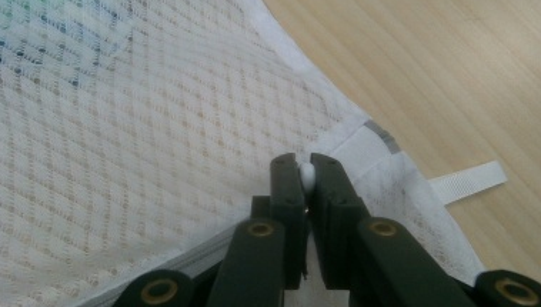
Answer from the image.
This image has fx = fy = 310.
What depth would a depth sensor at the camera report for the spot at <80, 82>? It's 13.1cm away.
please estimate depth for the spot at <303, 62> The spot at <303, 62> sits about 14.0cm away.
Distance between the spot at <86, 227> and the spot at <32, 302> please Roughly 2.7cm in a straight line.
